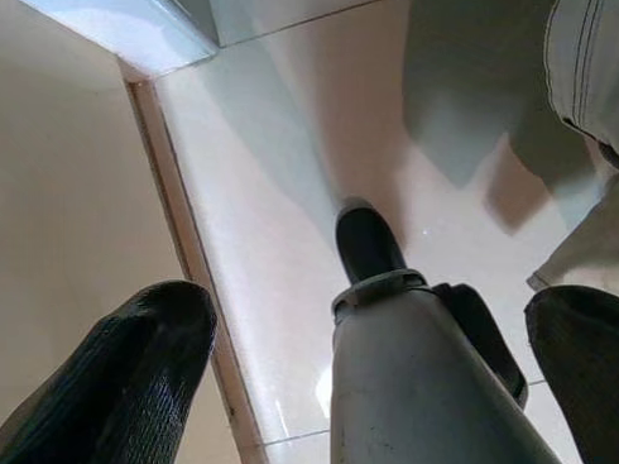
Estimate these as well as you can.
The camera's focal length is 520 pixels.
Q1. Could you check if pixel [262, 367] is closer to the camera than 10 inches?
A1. No

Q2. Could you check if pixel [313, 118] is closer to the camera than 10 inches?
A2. No

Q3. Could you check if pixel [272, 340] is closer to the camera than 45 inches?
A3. Yes

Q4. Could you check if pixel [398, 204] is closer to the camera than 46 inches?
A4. Yes

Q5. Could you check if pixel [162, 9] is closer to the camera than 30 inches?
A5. Yes

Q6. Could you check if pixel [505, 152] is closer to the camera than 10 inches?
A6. No

